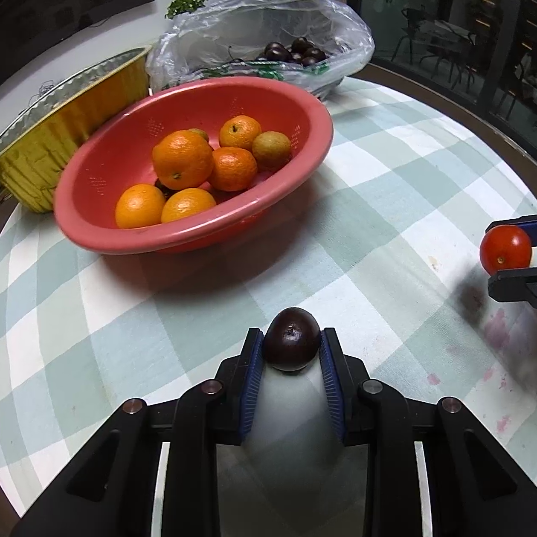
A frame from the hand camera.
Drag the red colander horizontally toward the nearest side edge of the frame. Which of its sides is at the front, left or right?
left
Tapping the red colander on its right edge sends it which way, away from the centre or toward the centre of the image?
away from the centre
